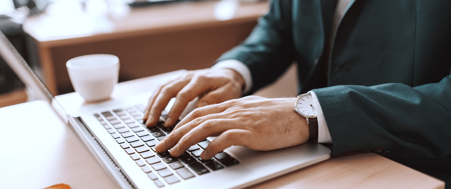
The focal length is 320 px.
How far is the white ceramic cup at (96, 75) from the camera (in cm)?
70.2
